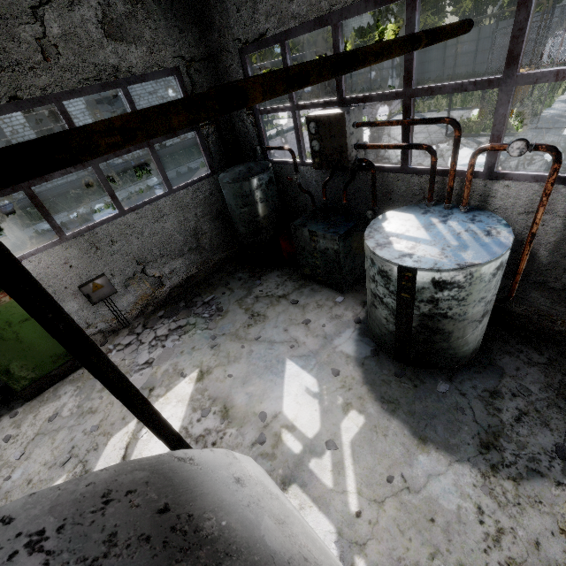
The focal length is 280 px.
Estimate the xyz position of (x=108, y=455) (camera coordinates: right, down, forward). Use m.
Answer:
(-3.02, 2.97, 4.89)

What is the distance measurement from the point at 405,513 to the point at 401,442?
2.73ft

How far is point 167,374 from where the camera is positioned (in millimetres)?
6031

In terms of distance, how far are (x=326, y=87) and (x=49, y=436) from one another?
41811 millimetres

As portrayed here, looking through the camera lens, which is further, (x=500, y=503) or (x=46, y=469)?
(x=46, y=469)

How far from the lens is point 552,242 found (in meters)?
4.13

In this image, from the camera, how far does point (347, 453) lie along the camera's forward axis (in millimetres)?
4133

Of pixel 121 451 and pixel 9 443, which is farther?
pixel 9 443

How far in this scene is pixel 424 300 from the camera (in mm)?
3998

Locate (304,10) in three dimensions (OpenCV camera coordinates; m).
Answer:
(0.37, -4.67, 4.84)

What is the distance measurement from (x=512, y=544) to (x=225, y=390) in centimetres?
436

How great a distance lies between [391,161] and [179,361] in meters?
13.1

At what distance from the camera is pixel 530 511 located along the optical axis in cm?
326

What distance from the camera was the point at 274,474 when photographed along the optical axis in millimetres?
4117

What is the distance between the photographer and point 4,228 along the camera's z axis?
18750mm

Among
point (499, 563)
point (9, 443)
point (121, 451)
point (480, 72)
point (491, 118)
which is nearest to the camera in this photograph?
point (499, 563)

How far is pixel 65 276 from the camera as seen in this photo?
6.38 metres

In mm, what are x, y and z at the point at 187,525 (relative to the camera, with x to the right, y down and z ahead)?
(-426, 1077, 1256)

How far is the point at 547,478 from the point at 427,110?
2323 cm

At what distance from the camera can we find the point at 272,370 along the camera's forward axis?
18.2ft

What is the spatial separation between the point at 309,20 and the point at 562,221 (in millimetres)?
5120

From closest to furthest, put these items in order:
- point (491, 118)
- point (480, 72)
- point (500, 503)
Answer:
1. point (500, 503)
2. point (491, 118)
3. point (480, 72)

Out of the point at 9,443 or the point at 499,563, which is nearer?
the point at 499,563
